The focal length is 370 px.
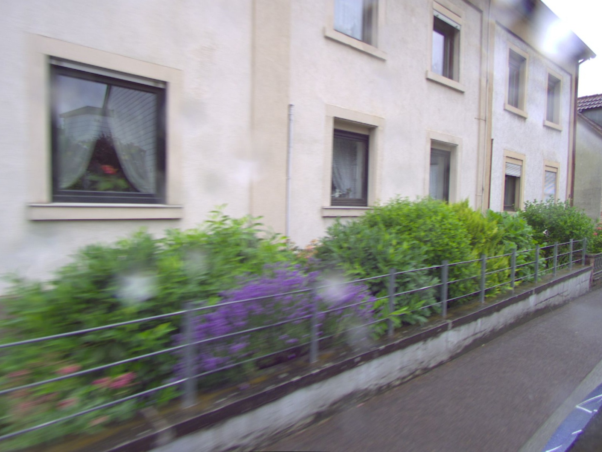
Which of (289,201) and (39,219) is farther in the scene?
(289,201)

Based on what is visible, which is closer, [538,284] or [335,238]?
[335,238]

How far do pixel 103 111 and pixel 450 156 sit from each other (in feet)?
23.2

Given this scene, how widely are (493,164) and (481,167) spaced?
0.58 meters

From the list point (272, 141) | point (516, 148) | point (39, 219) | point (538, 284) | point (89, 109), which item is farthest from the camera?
point (516, 148)

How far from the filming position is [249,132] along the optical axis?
16.2 ft

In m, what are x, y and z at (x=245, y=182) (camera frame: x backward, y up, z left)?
(-4.93, 0.55, 0.74)

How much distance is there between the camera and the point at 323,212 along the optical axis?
5.86 metres

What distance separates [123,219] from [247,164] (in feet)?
5.61

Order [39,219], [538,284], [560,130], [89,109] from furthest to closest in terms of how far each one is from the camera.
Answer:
[560,130] > [538,284] > [89,109] > [39,219]

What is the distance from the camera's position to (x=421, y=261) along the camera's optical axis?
165 inches

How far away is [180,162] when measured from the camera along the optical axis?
171 inches

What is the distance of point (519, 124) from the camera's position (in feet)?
33.5

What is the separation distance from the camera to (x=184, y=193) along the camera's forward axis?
441cm

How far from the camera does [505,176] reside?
9.71 m

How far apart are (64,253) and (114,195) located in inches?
29.4

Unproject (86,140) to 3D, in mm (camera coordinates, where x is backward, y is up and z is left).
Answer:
(-3990, 896, 2344)

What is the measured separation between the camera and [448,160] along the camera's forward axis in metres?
8.42

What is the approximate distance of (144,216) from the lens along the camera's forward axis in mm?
4062

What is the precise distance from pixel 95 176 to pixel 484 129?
325 inches

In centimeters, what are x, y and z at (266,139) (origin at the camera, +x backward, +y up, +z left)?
(-499, 111, 46)

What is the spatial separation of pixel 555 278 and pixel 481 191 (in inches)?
132

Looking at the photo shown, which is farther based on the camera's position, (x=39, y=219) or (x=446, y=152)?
(x=446, y=152)
